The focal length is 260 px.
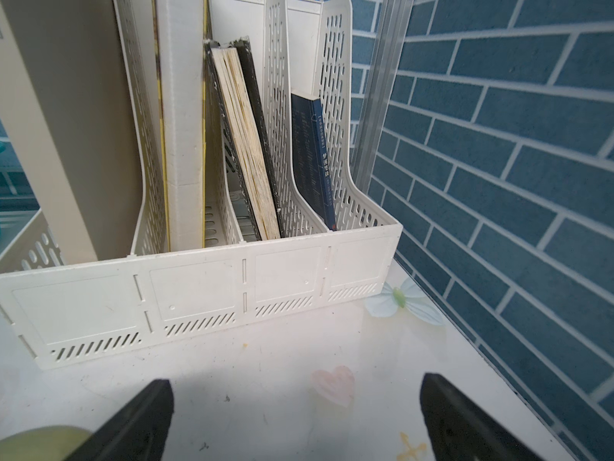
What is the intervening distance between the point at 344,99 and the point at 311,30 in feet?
0.416

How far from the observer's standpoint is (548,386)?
0.270 metres

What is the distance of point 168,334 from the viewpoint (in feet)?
0.725

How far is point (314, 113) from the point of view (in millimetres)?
274

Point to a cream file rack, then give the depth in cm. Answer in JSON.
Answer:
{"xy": [196, 304], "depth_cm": 21.7}

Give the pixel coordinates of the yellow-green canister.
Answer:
(37, 438)

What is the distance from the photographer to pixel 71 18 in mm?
164

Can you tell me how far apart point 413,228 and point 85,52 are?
437 mm

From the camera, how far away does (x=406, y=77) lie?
438mm

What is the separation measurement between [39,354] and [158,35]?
0.245 metres

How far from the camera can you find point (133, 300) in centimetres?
19.3

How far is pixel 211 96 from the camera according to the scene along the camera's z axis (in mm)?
238

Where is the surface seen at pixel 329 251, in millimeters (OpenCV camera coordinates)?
(21, 20, 255)

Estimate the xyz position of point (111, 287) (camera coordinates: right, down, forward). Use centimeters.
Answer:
(-14.7, 4.0, 18.2)

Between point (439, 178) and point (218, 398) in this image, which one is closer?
point (218, 398)

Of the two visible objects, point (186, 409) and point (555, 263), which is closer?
point (186, 409)

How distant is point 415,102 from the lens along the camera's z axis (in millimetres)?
423

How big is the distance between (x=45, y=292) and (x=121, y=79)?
18.8cm

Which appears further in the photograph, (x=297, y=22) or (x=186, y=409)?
(x=297, y=22)
